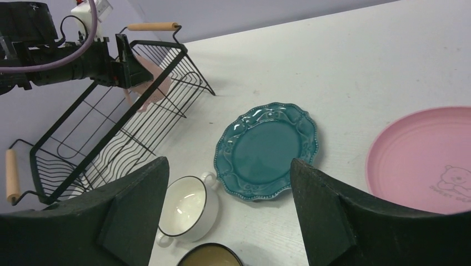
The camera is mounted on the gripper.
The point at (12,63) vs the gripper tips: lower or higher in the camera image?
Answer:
Higher
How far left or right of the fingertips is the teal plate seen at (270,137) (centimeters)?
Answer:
7.4cm to the right
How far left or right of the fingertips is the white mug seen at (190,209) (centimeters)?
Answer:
8.0cm to the left
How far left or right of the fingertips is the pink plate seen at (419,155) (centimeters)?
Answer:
25.9cm to the right
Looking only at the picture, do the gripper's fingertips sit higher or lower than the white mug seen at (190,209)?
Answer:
Higher
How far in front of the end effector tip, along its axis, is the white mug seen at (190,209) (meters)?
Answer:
0.103m
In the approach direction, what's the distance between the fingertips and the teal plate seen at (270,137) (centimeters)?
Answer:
20.9cm
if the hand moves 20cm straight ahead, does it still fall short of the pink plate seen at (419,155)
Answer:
No
